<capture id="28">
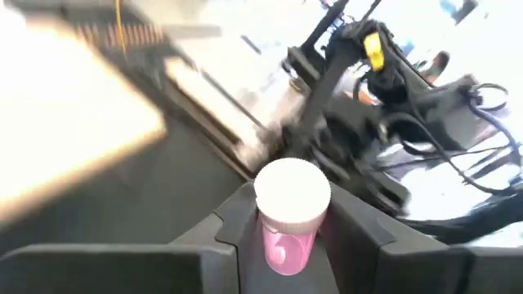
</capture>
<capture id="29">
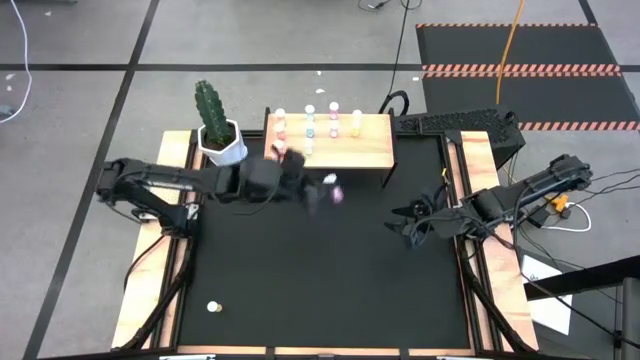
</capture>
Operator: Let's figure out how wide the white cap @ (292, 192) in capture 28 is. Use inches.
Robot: 1.0
